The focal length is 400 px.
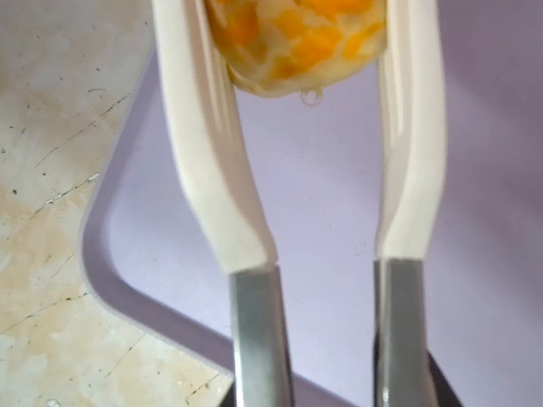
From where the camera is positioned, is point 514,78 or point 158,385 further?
point 158,385

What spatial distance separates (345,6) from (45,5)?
0.745 feet

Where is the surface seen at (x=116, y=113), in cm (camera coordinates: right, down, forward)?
(-8.2, -4.7, 23.3)

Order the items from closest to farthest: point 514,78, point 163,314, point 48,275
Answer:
point 514,78 → point 163,314 → point 48,275

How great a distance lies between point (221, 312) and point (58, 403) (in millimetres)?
103

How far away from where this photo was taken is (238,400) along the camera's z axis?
0.220 feet

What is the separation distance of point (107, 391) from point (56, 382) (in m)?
0.030

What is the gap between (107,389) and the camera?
0.242 meters

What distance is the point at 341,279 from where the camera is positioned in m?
0.203

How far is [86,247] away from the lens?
231mm

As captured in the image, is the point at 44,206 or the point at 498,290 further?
the point at 44,206

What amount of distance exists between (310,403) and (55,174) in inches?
6.97

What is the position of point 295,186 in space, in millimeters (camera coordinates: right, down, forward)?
(14, -9, 207)

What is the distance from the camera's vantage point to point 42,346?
0.823ft

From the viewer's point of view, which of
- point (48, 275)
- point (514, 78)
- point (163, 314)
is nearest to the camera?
point (514, 78)

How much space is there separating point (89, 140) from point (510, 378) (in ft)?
0.797

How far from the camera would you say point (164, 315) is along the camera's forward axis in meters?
0.227

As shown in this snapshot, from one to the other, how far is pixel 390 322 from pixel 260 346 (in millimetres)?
21

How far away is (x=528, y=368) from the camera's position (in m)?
0.183

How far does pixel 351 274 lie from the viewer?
202 millimetres

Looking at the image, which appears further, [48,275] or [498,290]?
[48,275]

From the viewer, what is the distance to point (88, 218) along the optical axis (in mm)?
230

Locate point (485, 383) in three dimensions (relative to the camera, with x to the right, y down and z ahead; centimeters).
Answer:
(10.2, 7.9, 18.8)
